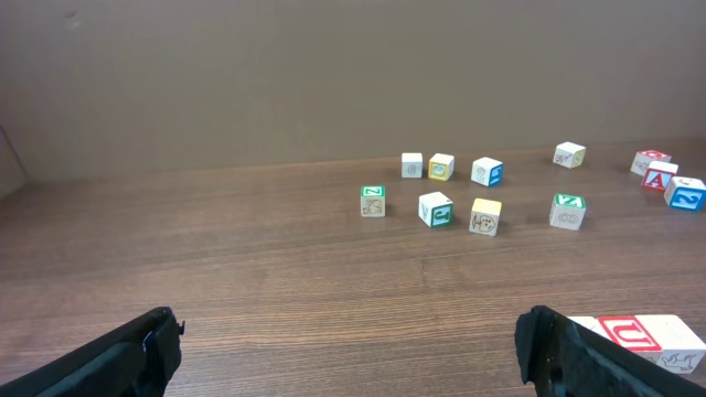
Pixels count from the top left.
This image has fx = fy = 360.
Input: I'd like the distance from the camera to the pale cube at x=487, y=207.
Output: about 411mm
Input: The neighbour cube at x=435, y=203 — how wide is it in reality?
Output: about 39mm
Input: Before the grasp: does the pale cube at x=487, y=207 fit within a 60mm grip aperture? (yes/no)
Output: yes
